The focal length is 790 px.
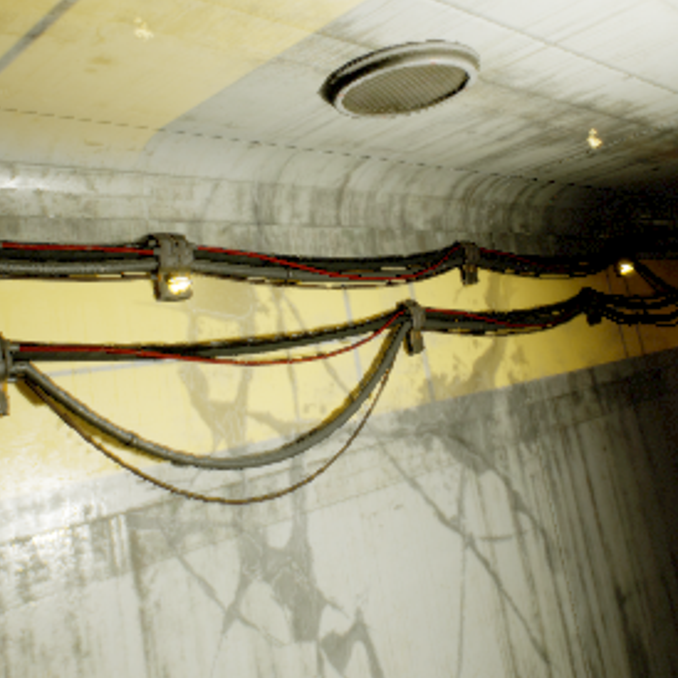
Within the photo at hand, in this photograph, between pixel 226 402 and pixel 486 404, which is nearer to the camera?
pixel 226 402

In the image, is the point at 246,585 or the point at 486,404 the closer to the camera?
the point at 246,585

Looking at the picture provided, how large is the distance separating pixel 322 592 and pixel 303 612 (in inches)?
7.4

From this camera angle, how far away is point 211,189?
16.1 ft

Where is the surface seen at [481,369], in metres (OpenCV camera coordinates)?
(1.20, 0.22, 6.71)

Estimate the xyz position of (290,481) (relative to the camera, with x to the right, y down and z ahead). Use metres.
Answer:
(-0.29, 0.84, 5.08)

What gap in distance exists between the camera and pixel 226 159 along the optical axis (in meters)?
4.83

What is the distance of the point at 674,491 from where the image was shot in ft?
29.0

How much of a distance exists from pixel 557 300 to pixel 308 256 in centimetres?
336

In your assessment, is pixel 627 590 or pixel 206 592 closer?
pixel 206 592

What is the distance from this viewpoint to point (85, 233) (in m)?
4.33

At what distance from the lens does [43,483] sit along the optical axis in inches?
157

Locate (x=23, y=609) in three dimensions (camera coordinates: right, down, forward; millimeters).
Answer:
(-1431, 1195, 3863)

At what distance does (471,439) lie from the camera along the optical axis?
645 centimetres

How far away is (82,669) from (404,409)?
276cm

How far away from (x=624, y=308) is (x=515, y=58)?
5.41 metres

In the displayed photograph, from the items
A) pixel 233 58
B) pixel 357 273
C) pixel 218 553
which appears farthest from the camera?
pixel 357 273

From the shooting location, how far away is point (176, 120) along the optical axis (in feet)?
13.7

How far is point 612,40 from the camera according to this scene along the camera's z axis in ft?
13.4

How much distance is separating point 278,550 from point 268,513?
22 cm

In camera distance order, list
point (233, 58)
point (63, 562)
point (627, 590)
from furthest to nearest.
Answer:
point (627, 590) → point (63, 562) → point (233, 58)

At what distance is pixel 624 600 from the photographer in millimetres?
7647

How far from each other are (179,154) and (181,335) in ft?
3.47
